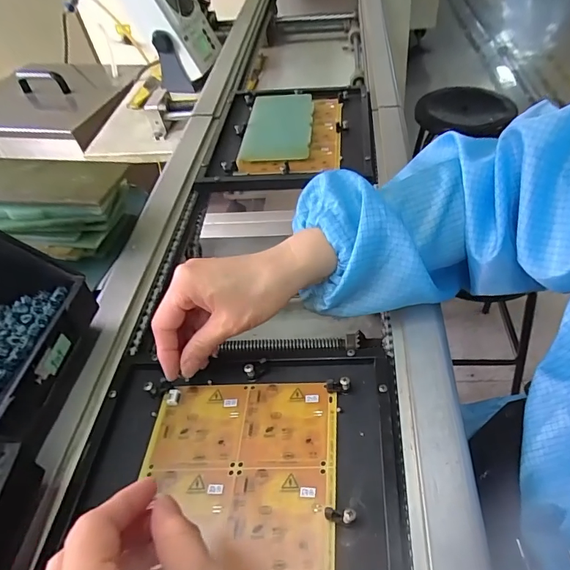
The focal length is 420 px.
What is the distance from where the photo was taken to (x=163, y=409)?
1.142 feet

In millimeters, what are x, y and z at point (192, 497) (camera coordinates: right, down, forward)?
(-63, 149, 290)

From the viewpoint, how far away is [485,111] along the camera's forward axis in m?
1.285

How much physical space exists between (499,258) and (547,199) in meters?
0.057

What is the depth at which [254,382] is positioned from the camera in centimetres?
35.3

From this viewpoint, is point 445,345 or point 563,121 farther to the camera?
point 445,345

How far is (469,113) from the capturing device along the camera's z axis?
4.131 ft

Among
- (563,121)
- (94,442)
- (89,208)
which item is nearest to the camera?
(563,121)

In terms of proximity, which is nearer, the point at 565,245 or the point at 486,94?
the point at 565,245

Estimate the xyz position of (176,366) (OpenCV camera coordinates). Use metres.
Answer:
(-0.083, 0.066, 0.341)

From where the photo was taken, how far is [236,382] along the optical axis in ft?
1.163

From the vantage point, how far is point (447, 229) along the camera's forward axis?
0.339 m

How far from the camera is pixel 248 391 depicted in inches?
13.66

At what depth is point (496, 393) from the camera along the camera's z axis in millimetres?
1078

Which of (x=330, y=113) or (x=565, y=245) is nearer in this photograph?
(x=565, y=245)

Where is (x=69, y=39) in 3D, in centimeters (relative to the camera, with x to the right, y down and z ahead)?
(-62.4, -72.0, 142.6)

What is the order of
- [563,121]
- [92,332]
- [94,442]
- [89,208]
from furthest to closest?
[89,208] > [92,332] > [94,442] > [563,121]

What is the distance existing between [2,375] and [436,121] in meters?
1.351

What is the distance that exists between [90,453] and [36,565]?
7.5cm

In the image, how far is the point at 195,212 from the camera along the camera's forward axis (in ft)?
1.891

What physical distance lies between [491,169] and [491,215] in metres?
0.036

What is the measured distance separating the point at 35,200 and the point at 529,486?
50.9cm
